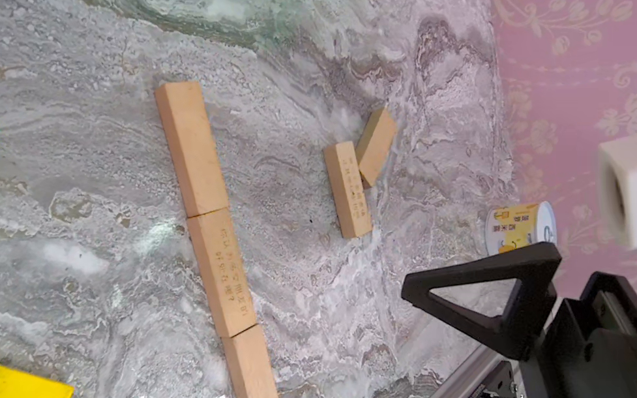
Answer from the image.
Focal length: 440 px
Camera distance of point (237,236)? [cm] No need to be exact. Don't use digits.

thirty centimetres

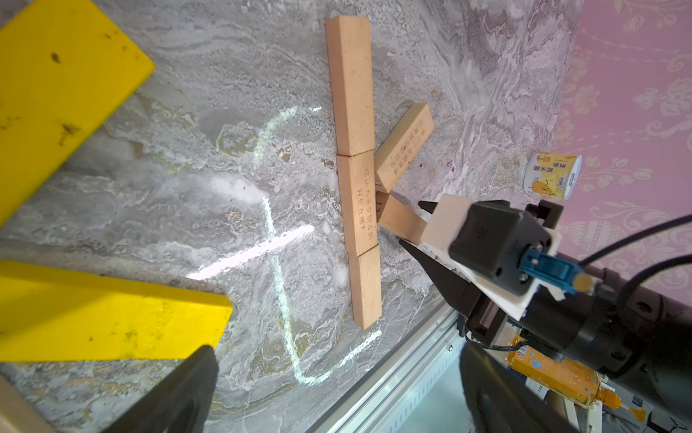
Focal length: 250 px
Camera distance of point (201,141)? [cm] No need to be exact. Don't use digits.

twelve centimetres

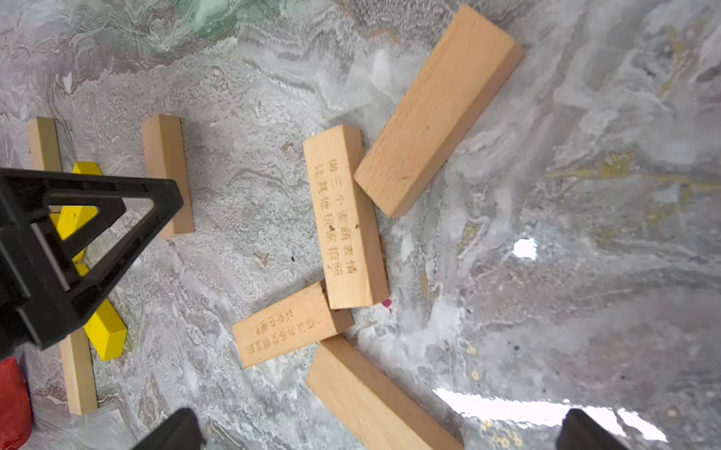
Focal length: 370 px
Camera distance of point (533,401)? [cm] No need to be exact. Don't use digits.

fourteen centimetres

